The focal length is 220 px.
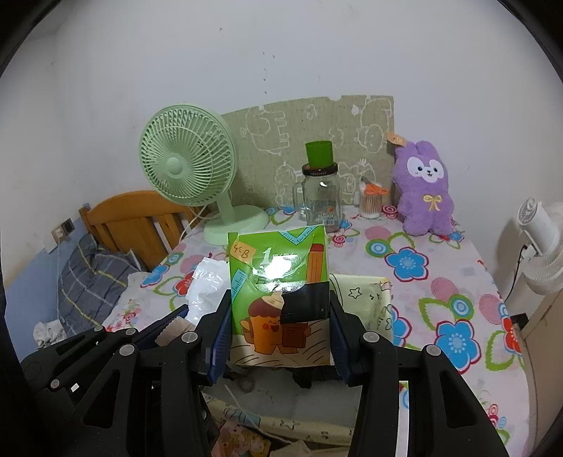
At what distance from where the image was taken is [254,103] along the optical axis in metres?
0.452

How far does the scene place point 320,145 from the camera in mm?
362

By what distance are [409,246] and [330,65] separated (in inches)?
16.66

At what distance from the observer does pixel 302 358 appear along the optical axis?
90 millimetres

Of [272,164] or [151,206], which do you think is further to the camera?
[151,206]

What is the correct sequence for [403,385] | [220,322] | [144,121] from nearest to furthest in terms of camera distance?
1. [220,322]
2. [403,385]
3. [144,121]

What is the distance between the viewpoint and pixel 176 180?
1.178 feet

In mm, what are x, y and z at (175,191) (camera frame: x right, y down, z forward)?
(-203, -97, 378)

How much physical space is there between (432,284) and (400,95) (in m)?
0.407

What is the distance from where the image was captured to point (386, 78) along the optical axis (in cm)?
33.9

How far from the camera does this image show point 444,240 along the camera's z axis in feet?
1.149

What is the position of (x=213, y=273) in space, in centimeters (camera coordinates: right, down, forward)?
(-4.4, 2.2, 13.8)

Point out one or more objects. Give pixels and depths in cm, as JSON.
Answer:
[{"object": "green pack", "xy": [280, 281], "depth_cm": 9.9}, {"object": "fabric bin", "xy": [373, 299], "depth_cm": 20.2}]

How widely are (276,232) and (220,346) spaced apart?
0.197 feet

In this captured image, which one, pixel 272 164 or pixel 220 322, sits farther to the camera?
pixel 272 164

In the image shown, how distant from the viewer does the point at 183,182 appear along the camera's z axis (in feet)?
1.192

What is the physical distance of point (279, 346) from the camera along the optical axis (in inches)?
3.63

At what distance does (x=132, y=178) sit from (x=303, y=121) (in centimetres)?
65.0
